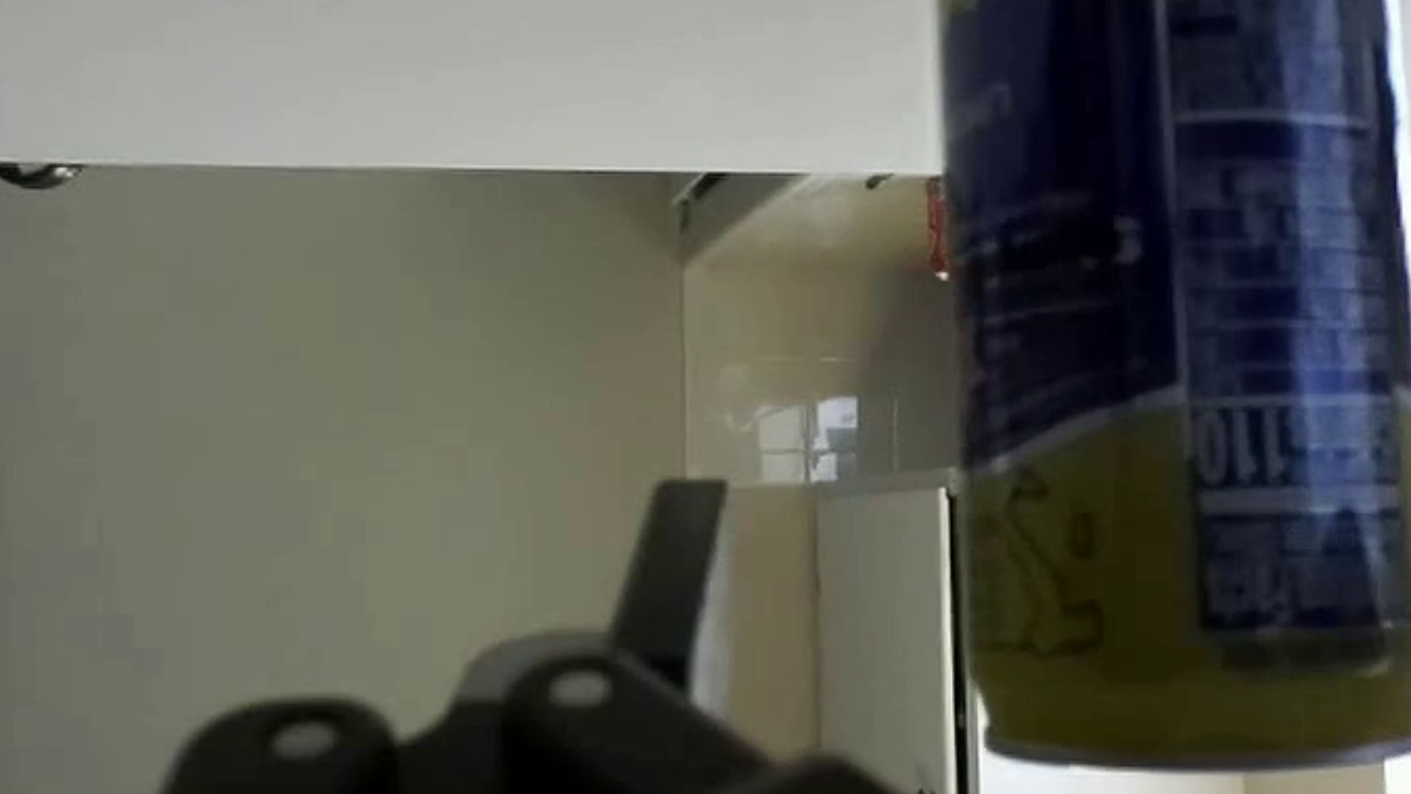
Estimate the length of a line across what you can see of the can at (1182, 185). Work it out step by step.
Physical size: about 5.3 cm
Edges: (946, 196), (1398, 175)
Size in pixels = sqrt((1398 - 946)^2 + (196 - 175)^2) = 452 px
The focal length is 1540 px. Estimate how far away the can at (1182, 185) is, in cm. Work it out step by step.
Depth = focal length * physical size / size in pixels = 1540 * 5.3 / 452 = 18.1 cm
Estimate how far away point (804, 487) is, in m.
2.616
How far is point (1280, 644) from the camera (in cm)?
16.3
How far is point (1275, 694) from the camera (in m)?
0.162
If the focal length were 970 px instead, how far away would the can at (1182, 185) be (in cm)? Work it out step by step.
Depth = focal length * physical size / size in pixels = 970 * 5.3 / 452 = 11.4 cm
